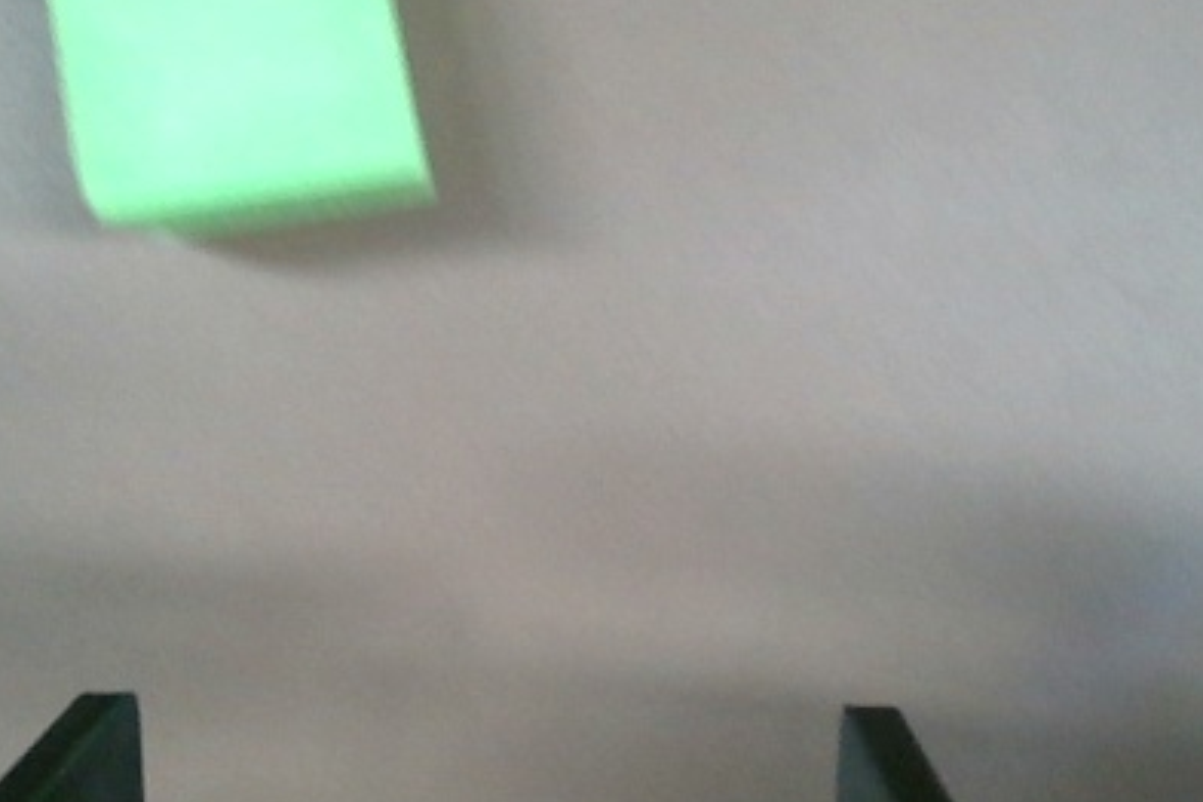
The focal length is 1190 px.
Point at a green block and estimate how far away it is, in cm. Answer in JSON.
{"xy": [228, 29], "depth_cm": 21.5}
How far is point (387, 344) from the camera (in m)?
0.277
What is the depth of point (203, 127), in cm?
21.5
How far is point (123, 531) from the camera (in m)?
0.273
